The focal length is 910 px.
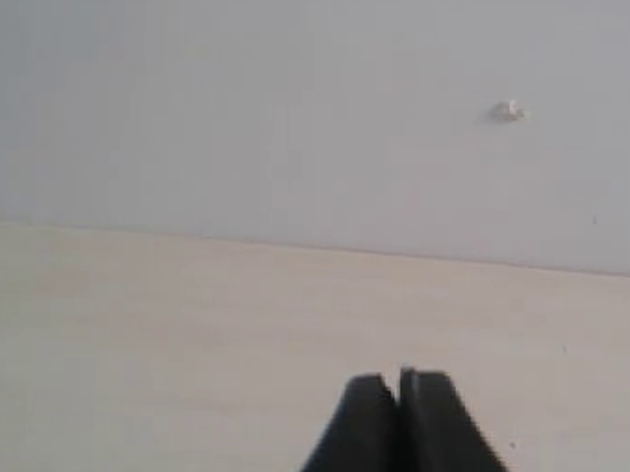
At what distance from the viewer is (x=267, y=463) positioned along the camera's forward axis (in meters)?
0.471

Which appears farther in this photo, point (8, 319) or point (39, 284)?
point (39, 284)

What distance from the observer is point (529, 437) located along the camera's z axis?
1.673 ft

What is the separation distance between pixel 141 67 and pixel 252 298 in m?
0.176

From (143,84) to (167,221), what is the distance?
0.107 m

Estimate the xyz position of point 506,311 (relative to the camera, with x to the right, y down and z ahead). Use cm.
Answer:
(13.6, 5.4, 63.9)

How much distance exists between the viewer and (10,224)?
690mm

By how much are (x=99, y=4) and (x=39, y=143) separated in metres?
0.112

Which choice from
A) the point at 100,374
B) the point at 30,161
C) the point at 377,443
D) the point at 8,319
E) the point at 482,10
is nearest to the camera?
the point at 377,443

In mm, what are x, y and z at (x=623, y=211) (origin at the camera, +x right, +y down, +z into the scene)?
(237, -18, 686)

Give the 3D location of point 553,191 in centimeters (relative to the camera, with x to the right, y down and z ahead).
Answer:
(18.0, -3.4, 67.9)

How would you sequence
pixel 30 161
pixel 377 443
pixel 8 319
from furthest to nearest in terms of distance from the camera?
pixel 30 161, pixel 8 319, pixel 377 443

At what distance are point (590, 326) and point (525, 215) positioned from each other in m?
0.103

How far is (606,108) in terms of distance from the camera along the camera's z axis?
64.6 cm

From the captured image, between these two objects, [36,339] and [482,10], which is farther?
[482,10]

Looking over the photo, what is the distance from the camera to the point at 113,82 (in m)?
0.637

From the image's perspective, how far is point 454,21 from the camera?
2.018 feet

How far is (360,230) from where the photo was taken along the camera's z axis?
0.694 meters

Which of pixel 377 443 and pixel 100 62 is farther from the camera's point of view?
pixel 100 62

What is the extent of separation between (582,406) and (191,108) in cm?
32.9

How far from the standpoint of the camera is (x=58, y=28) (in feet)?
2.029

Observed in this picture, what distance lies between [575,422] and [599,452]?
1.06 inches

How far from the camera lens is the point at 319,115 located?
2.126 ft
